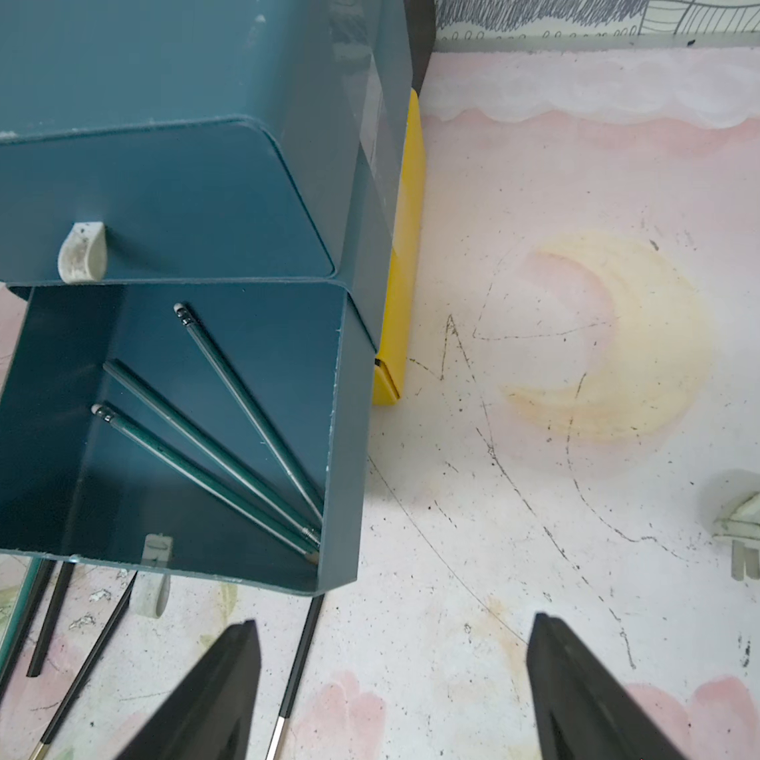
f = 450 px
**Question:** What is the slim black pencil at pixel (290, 688)'s position relative to the fingertips, in the tool frame in centimetres? Answer in JSON. Use signs: + is right and up and forward.
**Answer:** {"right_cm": -6.2, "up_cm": -19.1, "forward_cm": 10.8}

